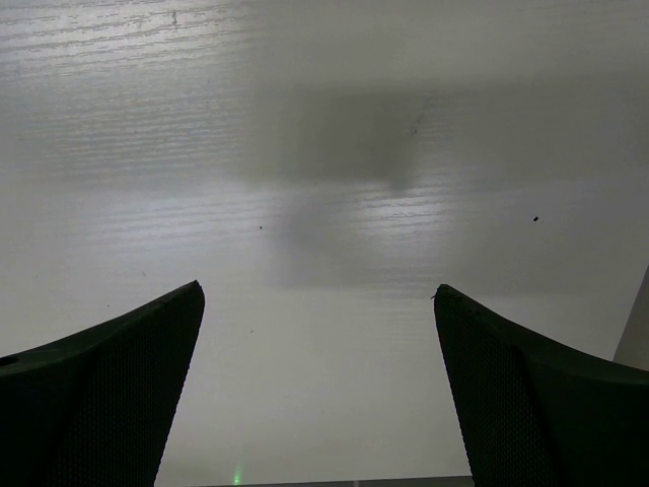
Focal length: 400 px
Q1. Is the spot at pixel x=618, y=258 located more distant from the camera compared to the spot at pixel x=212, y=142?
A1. yes

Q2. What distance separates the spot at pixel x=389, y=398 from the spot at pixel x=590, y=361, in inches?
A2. 7.4 inches

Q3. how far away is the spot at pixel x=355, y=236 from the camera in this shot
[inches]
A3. 7.5 inches

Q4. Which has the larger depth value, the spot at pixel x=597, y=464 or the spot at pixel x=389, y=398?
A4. the spot at pixel x=389, y=398

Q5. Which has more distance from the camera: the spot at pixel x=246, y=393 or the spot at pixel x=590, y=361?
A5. the spot at pixel x=246, y=393

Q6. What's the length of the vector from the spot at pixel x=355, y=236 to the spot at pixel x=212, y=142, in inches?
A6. 3.0 inches

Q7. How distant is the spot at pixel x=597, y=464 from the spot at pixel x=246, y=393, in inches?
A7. 8.6 inches

